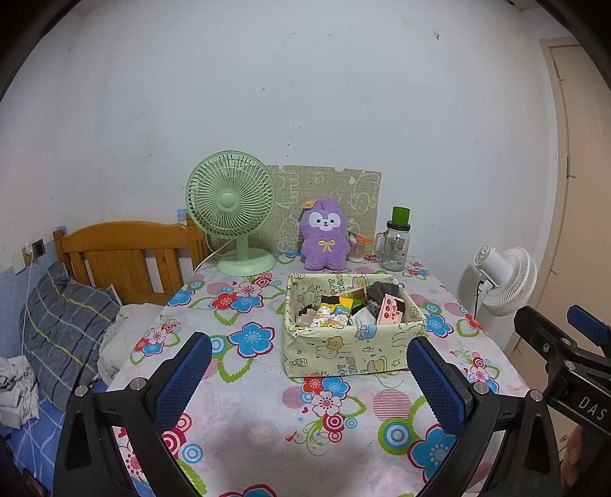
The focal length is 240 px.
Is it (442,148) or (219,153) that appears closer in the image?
(219,153)

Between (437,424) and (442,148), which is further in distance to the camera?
(442,148)

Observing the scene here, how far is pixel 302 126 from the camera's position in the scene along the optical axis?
2.091 ft

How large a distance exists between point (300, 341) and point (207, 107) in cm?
75.0

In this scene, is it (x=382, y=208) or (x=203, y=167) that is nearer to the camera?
(x=203, y=167)

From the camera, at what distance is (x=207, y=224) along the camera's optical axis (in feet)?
1.732

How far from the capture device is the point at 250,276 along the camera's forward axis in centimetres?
62.4

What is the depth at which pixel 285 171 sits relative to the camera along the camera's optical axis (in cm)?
69.7

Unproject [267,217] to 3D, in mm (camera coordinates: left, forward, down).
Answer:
(99, 566, -121)

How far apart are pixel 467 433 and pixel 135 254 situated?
3.323 feet

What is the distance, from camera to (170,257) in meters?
0.757

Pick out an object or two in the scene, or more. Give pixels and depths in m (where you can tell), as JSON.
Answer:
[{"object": "patterned fabric box", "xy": [343, 351], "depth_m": 0.295}, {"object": "green desk fan", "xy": [231, 210], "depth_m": 0.507}, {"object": "green patterned board", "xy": [328, 191], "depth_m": 0.729}, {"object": "green cap", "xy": [400, 216], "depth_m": 0.629}, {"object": "purple plush toy", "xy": [325, 236], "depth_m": 0.658}, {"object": "plaid pillow", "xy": [65, 325]}]

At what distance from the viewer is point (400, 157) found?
681 millimetres

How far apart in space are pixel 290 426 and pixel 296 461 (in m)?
0.052

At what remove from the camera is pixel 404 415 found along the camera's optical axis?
0.833 ft

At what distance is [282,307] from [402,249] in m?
0.395

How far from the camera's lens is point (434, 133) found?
64.1 centimetres

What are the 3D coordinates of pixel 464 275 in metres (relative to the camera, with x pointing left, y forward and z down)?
(-0.691, 0.870, 0.036)
